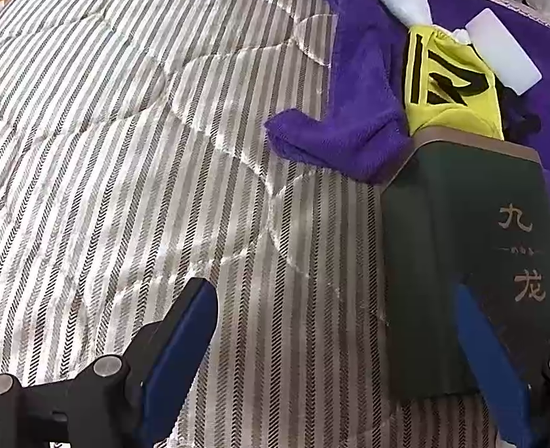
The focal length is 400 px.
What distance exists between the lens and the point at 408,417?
17.4 centimetres

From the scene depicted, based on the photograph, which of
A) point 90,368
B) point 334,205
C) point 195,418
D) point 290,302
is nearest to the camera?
point 90,368

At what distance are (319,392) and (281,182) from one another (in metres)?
0.112

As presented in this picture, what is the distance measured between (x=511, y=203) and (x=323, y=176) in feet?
0.346

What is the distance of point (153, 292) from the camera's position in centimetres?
18.3

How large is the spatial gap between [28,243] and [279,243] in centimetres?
13.3

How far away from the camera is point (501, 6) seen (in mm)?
302

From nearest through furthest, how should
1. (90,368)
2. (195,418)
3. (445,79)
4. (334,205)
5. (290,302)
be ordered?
(90,368)
(195,418)
(290,302)
(334,205)
(445,79)

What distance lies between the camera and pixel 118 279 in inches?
7.20

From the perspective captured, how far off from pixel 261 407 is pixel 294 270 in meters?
0.070

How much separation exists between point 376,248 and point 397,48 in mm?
133

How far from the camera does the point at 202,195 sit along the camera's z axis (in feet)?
0.687

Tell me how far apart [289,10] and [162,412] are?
299 millimetres

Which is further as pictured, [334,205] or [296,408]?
[334,205]

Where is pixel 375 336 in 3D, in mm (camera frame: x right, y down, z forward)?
(48, 57, 191)

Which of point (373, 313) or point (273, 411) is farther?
point (373, 313)

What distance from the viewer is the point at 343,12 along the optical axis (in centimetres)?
23.0

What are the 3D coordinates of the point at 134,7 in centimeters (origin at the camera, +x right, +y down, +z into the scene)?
(-11.3, -15.9, 26.2)

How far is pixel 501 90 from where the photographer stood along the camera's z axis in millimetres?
247

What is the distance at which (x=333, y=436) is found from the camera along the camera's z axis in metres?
0.166

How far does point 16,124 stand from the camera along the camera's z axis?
20.6 centimetres

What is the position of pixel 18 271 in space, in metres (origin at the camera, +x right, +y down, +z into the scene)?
(-0.130, 0.027, 0.172)
